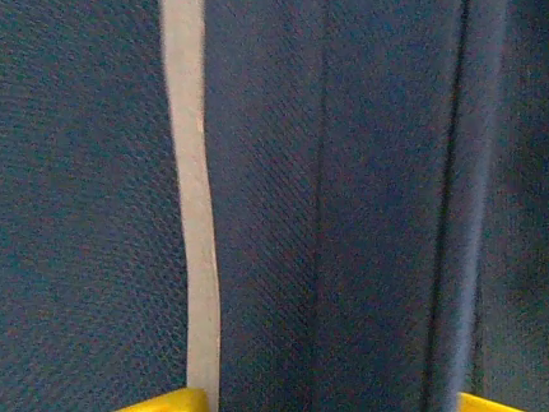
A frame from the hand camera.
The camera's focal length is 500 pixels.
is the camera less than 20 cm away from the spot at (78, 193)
yes
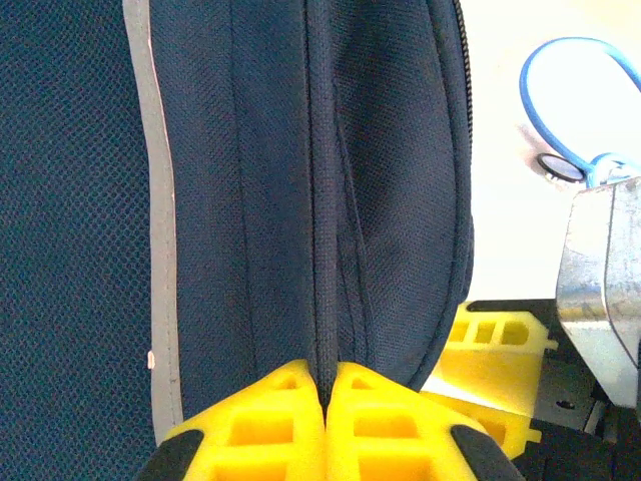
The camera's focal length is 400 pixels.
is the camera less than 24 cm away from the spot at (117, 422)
yes
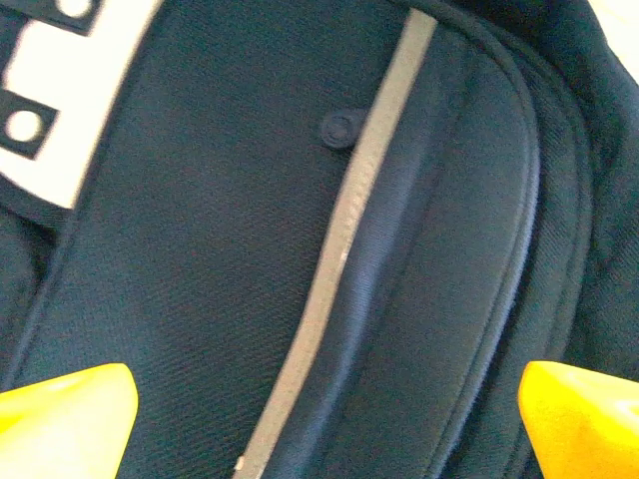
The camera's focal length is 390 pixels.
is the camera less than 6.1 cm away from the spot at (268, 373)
no
